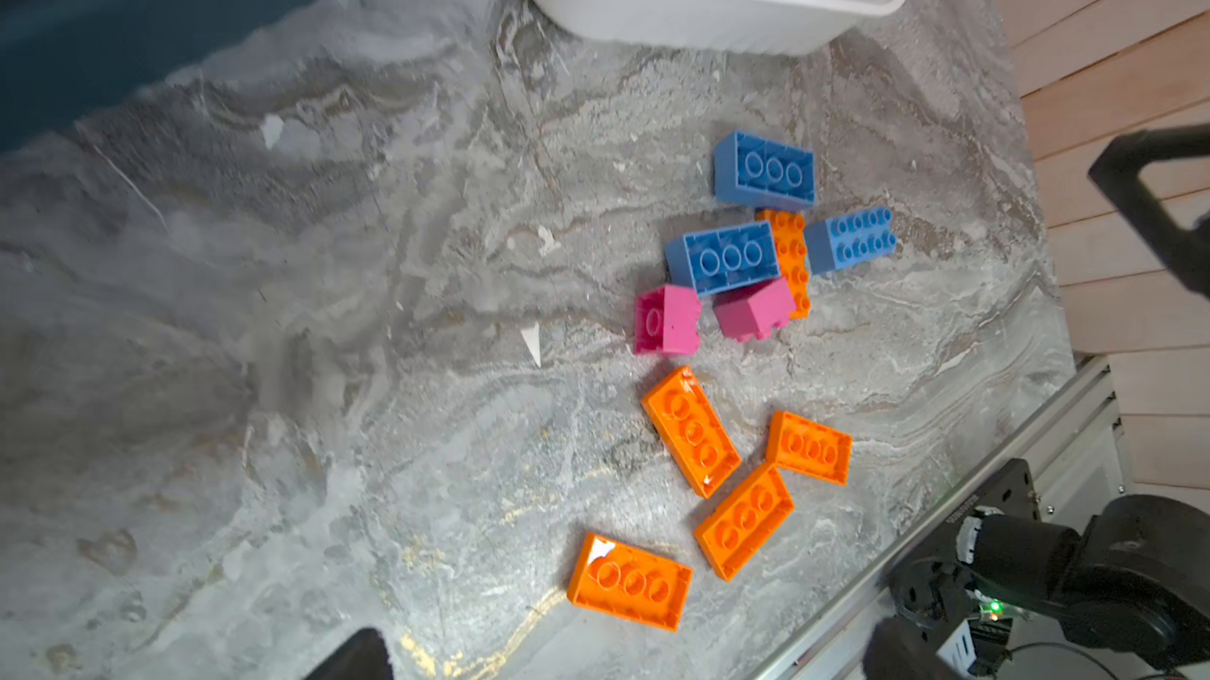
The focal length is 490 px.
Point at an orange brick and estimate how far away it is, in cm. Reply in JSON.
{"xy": [627, 583], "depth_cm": 25.9}
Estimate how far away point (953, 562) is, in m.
0.380
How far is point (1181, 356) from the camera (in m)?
0.505
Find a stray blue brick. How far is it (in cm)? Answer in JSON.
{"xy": [853, 238], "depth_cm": 33.2}
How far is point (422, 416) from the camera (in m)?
0.221
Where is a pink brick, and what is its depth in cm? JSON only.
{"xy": [666, 308], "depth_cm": 24.6}
